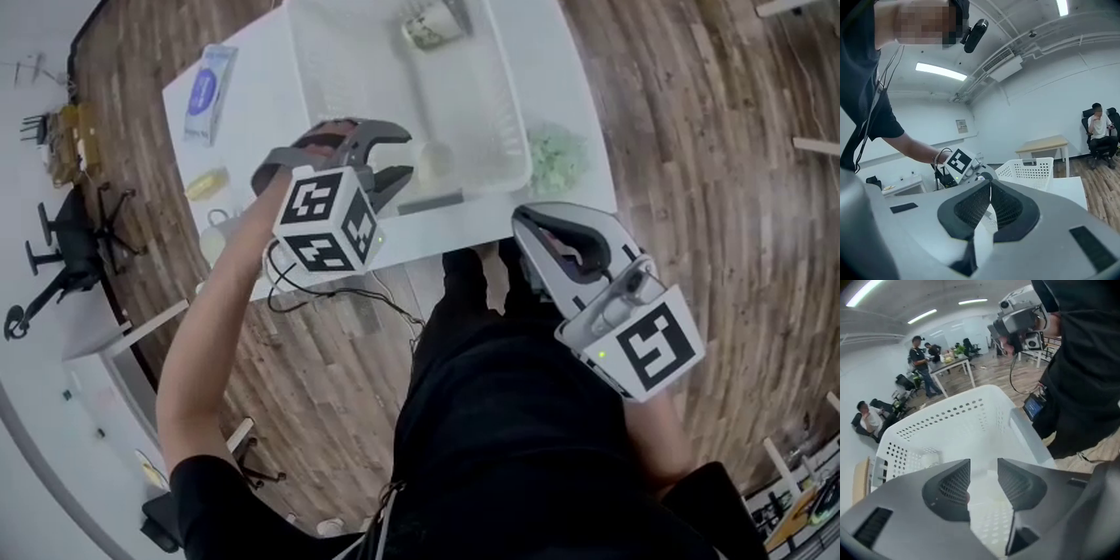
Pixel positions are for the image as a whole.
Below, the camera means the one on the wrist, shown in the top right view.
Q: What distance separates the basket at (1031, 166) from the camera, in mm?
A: 380
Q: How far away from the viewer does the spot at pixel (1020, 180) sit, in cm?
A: 44.1
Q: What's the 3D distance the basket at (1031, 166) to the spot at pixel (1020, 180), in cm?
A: 12.3
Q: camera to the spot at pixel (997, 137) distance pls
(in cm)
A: 304.5
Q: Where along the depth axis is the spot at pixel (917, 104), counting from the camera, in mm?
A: 2357
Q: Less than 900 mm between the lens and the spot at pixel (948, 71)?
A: No.
